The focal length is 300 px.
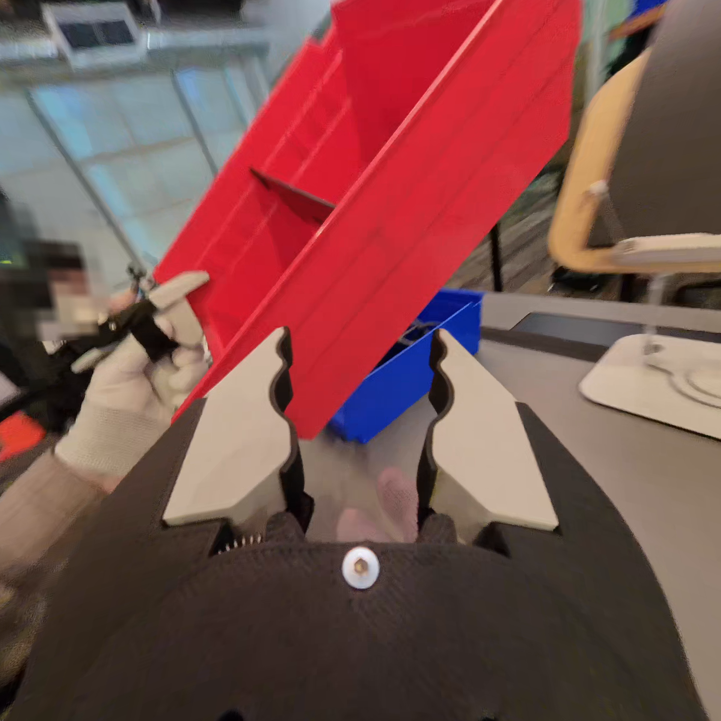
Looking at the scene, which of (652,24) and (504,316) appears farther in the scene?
(652,24)

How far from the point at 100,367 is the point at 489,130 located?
1.111 ft

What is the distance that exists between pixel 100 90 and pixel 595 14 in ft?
16.83

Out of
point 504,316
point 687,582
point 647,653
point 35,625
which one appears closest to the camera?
point 647,653

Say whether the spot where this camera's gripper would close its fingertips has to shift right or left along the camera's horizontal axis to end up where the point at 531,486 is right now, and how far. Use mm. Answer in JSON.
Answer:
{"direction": "right", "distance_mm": 38}

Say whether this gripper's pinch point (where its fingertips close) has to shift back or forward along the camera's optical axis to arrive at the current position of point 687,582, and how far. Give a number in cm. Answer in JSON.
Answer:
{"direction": "forward", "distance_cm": 6.2}

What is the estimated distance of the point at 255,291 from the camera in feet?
1.06

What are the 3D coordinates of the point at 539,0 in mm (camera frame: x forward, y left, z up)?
(128, -76, 153)

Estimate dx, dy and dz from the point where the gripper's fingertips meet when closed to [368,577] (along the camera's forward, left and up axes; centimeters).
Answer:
(-10.1, -0.1, -5.2)

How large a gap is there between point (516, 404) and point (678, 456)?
330mm

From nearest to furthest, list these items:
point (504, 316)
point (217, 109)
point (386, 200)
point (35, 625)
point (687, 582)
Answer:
1. point (386, 200)
2. point (687, 582)
3. point (35, 625)
4. point (504, 316)
5. point (217, 109)

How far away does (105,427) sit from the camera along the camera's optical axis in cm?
26.9

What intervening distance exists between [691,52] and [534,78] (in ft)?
1.04

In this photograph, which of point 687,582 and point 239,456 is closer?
point 239,456

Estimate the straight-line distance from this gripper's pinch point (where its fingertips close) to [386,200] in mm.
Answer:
63

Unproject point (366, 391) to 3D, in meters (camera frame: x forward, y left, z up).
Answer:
(0.378, -0.008, -0.038)

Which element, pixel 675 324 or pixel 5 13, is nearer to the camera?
pixel 675 324

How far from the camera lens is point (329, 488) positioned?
37.6cm

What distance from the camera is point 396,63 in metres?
0.23

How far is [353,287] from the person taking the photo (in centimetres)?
16.2

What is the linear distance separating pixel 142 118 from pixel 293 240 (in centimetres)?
524.4

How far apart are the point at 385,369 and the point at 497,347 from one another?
0.24 m

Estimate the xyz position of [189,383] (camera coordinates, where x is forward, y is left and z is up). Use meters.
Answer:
(0.305, 0.173, -0.024)

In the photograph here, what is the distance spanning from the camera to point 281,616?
0.04m

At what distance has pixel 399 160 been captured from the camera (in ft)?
0.45

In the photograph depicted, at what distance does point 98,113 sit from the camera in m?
3.55

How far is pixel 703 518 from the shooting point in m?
0.24
